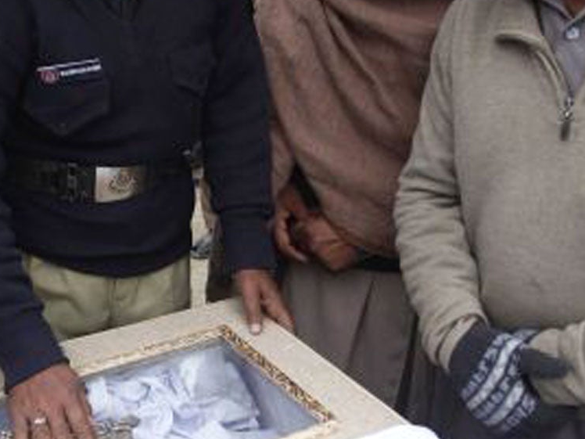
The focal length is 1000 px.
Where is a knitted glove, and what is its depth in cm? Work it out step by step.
Pixel: (506, 379)
Opposite edges: (461, 338), (552, 425)
Apparent size = sqrt((552 - 461)^2 + (425 - 338)^2) = 126 px
Actual size: about 15.2 cm
Depth = focal length * actual size / apparent size = 1000 * 15.2 / 126 = 120.6 cm
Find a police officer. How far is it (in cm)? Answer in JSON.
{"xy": [98, 72], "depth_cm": 131.7}
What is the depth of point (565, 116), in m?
1.180
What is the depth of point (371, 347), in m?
1.658
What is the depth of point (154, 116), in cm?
137.9
